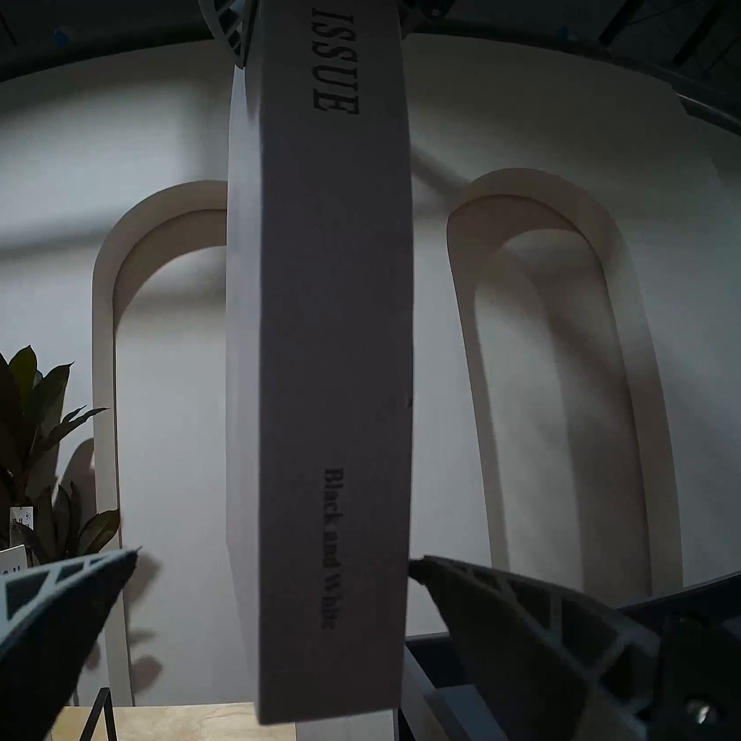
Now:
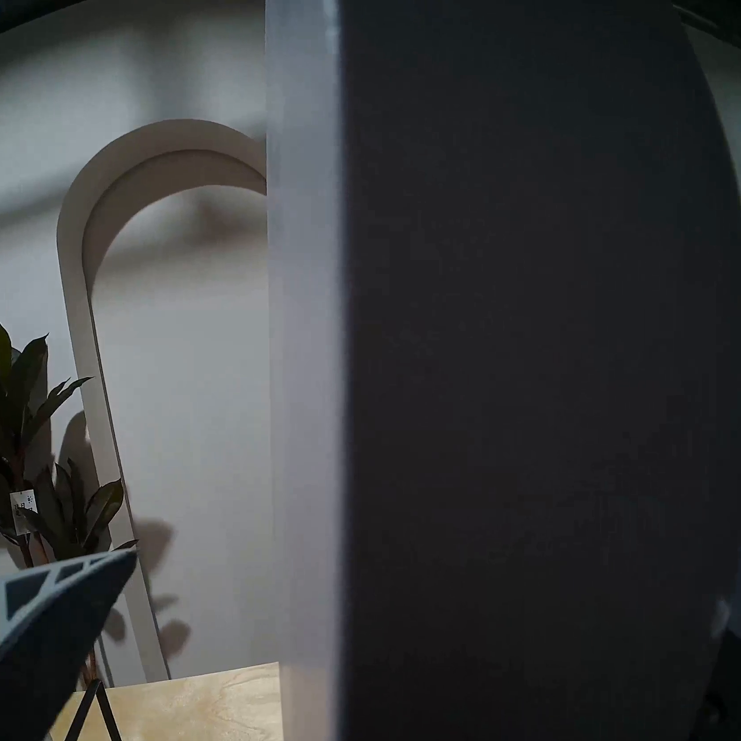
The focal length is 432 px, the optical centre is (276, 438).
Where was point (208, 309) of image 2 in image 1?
[224, 359]
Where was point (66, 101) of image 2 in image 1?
[120, 145]
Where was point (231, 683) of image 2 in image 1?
[209, 716]
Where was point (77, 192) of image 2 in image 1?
[118, 233]
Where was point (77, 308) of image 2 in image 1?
[102, 343]
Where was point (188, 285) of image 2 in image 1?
[209, 334]
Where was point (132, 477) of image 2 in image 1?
[127, 509]
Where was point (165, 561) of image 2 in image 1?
[147, 596]
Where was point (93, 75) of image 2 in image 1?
[148, 125]
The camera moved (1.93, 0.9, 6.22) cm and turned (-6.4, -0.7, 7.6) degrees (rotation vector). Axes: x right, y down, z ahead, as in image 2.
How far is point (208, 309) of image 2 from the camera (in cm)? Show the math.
Match in image 1: (224, 359)
Lens distortion: small
With the camera's turn undone = (224, 359) rotated by (6.4, 0.7, -7.6) degrees = (215, 316)
Parallax in x = 215 - 208 = 7 px, too small to triangulate
Estimated depth: about 155.5 cm
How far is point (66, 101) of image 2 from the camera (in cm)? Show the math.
Match in image 1: (120, 145)
Lens distortion: too large to triangulate
Estimated depth: about 138.9 cm
